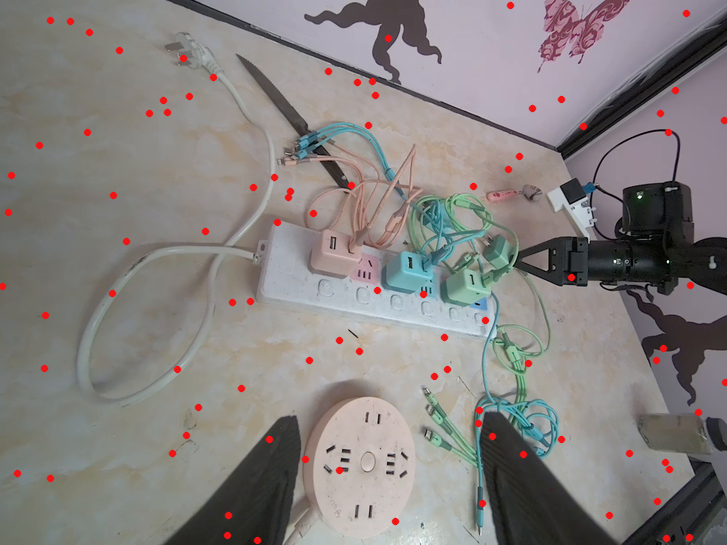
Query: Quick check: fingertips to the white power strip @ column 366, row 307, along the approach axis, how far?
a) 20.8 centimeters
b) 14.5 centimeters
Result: a) 20.8 centimeters
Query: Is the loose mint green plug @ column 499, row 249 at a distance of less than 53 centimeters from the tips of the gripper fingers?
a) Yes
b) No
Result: a) Yes
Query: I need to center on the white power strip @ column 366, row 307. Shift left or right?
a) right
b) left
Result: b) left
